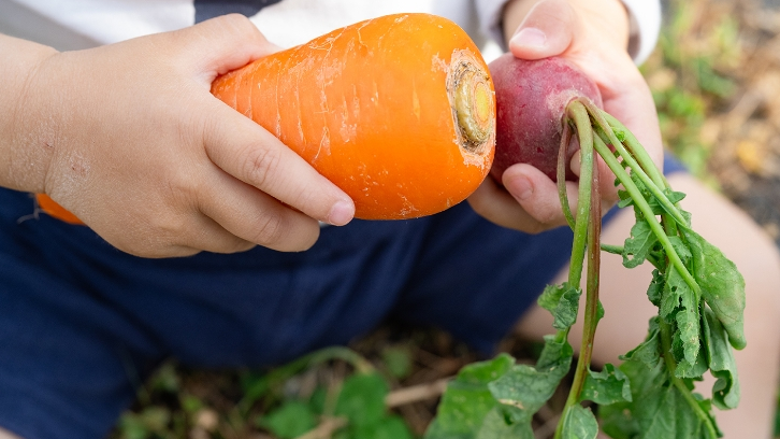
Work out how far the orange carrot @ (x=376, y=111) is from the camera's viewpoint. 11.8 in
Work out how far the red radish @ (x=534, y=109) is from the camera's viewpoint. 12.7 in
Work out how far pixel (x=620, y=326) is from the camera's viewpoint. 16.4 in
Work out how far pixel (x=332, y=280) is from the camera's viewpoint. 16.1 in
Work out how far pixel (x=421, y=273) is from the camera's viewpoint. 17.9 in
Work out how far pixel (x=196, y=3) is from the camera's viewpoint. 14.3 in
